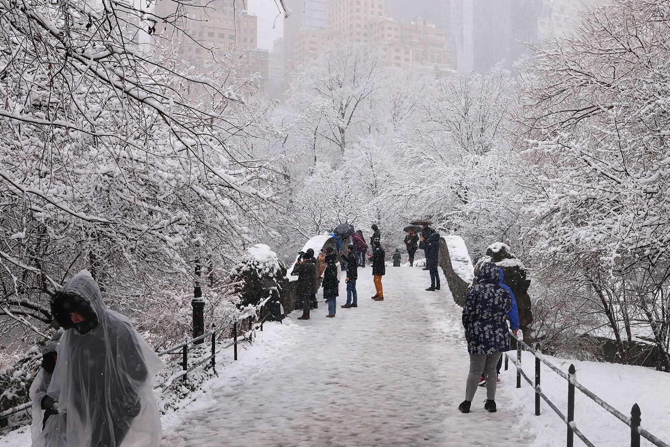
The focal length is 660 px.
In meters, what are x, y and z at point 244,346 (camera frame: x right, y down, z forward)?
(-1.78, 2.42, 12.96)

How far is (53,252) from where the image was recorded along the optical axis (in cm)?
944

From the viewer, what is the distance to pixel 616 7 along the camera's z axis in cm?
1438

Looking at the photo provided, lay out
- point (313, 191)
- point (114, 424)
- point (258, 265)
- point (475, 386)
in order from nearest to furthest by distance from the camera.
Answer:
point (114, 424), point (475, 386), point (258, 265), point (313, 191)

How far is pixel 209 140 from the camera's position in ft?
22.8

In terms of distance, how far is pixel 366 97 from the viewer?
4803 centimetres

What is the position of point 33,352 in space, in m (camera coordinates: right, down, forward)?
(-4.14, 1.77, 9.02)

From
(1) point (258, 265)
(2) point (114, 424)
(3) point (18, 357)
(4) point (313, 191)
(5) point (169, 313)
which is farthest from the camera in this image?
(4) point (313, 191)

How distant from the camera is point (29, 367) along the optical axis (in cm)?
867

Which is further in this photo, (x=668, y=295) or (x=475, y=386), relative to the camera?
(x=668, y=295)

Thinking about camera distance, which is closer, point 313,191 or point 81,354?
point 81,354

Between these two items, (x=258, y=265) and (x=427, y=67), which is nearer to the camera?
(x=258, y=265)

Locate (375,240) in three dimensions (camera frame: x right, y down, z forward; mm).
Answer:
(1221, 534, 20206)

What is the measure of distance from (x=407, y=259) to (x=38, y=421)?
1409 inches

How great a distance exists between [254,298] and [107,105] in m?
11.3

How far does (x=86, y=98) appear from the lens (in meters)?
5.97

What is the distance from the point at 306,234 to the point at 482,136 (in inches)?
462

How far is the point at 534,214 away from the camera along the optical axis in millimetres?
14679

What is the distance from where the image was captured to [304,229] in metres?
39.8

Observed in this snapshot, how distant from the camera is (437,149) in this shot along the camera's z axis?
39.2 meters

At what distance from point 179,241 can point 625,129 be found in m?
7.92

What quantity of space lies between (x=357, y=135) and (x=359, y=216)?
11019 millimetres

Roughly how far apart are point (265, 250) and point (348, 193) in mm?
24259
